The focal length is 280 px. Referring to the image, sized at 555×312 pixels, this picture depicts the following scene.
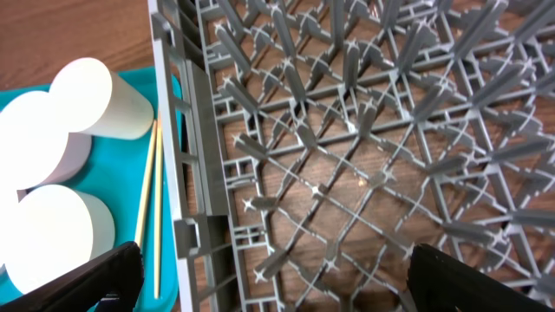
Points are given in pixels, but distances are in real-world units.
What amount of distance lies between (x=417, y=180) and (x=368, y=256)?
8.8 centimetres

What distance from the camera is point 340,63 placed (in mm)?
311

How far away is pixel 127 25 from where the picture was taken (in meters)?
0.40

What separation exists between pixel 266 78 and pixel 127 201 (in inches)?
8.87

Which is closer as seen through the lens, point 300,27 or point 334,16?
point 334,16

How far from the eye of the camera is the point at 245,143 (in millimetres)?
232

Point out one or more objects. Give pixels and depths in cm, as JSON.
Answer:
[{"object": "chopsticks", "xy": [145, 196], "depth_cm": 32.7}]

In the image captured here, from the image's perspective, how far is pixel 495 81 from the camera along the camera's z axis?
0.22 meters

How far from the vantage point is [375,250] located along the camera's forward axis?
10.59 inches

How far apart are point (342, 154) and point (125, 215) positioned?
266mm

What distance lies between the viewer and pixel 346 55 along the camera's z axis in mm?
225

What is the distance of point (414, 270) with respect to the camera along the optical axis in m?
0.09

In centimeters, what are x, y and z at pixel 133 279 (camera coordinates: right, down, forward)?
(-4.5, 4.0, 8.9)

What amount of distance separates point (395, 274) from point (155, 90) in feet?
1.13

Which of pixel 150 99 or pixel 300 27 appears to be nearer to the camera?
pixel 300 27

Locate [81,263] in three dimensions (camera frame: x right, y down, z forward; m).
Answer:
(-0.199, 0.112, 0.288)

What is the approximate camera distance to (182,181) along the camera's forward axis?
8.91 inches

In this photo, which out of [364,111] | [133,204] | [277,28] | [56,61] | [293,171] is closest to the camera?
[364,111]
